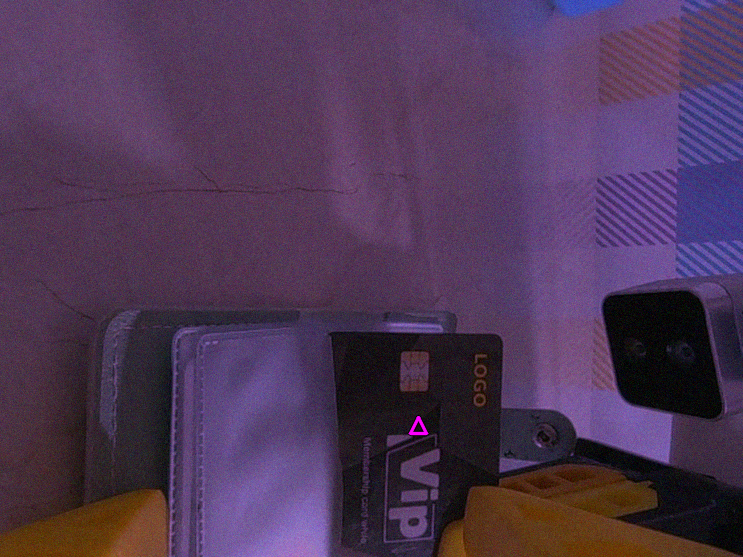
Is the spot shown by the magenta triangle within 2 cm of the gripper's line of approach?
No
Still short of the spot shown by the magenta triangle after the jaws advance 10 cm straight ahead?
No
